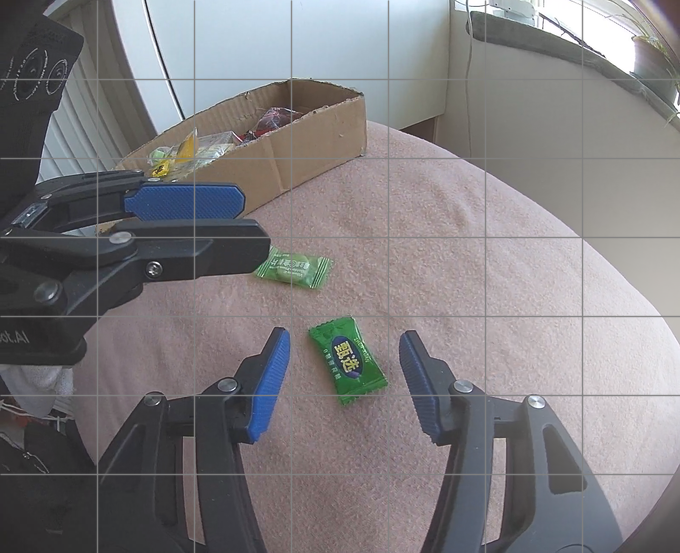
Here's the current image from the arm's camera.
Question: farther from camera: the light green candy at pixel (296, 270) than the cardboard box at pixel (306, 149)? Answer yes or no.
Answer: No

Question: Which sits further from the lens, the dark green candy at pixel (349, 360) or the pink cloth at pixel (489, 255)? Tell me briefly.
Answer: It's the pink cloth.

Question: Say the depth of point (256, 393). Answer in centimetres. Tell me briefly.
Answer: Depth: 7.1 cm.

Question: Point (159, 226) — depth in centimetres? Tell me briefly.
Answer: Depth: 6.2 cm.

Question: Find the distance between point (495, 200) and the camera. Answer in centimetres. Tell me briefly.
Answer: It's roughly 18.7 cm from the lens.

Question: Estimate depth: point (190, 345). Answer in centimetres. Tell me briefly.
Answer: I'd estimate 13.8 cm.

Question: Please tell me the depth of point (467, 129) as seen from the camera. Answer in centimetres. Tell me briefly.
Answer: Point (467, 129) sits about 54.4 cm away.

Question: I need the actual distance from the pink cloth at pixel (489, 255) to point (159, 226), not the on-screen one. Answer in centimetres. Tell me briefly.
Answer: Approximately 17.8 cm.

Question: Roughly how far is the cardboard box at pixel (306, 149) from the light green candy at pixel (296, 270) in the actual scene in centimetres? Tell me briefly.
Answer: My estimate is 10.3 cm.

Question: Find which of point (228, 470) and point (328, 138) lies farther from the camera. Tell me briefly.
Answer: Point (328, 138), I'd say.

